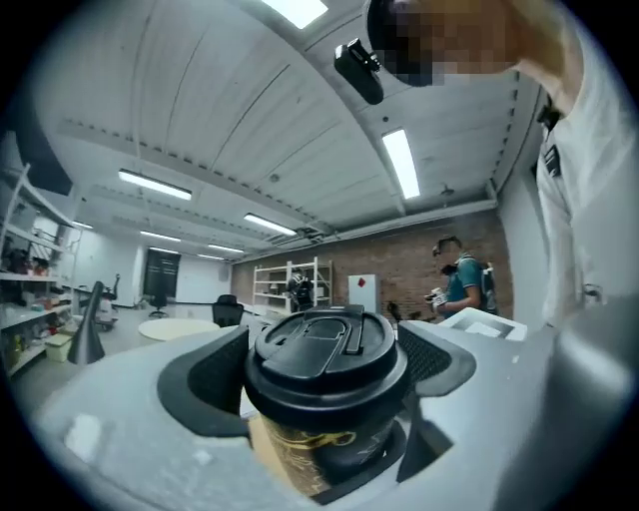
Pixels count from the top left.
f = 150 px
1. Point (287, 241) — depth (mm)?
4177 millimetres.
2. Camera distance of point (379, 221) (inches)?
Roughly 139.3 inches from the viewpoint.
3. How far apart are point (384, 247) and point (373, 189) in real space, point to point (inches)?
~54.7 inches
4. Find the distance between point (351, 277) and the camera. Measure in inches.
Approximately 115.8 inches.
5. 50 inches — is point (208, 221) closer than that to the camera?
no
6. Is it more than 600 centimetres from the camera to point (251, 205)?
no
